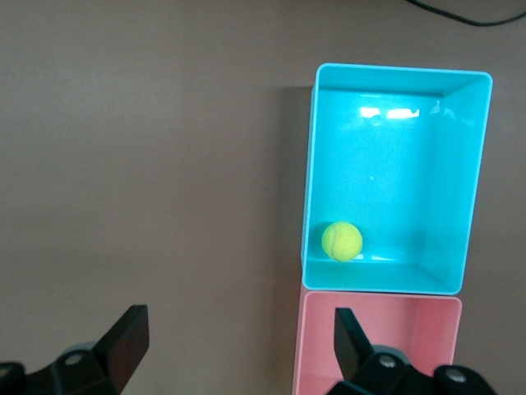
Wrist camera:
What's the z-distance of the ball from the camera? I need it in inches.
Approx. 19.9 inches.
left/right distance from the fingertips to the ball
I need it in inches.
5.4 inches to the right.
